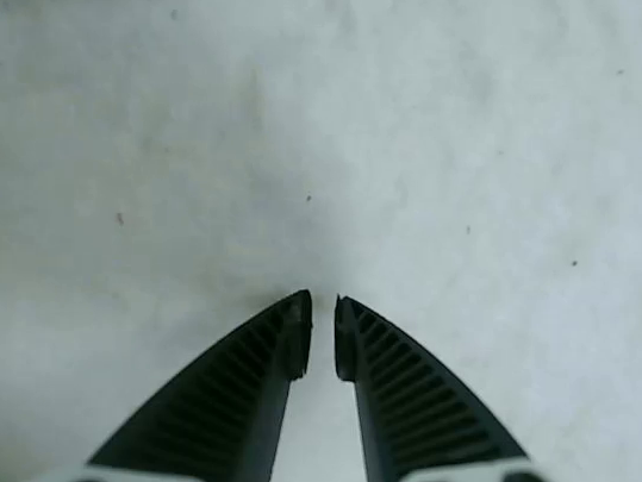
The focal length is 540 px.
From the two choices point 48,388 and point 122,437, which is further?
point 48,388

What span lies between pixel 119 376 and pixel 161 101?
2.70 inches

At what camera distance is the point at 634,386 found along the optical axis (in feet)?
0.480

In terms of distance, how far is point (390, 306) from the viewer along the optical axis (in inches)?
5.39

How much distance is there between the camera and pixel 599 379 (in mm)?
145

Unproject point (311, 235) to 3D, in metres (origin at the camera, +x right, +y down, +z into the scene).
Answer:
(-0.002, -0.001, 0.131)

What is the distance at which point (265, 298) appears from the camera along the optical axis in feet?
0.444

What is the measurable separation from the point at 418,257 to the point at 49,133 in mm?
88

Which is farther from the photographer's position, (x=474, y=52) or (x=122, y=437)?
(x=474, y=52)

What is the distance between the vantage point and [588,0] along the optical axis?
0.389ft

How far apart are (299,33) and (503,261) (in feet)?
0.241

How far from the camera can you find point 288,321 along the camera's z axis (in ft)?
0.386

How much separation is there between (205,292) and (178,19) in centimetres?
6.1

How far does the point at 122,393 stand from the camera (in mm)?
139

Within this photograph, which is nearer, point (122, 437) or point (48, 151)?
point (122, 437)

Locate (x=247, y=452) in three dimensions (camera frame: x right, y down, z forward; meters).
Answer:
(-0.012, 0.034, 0.088)

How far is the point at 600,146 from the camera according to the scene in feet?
0.419
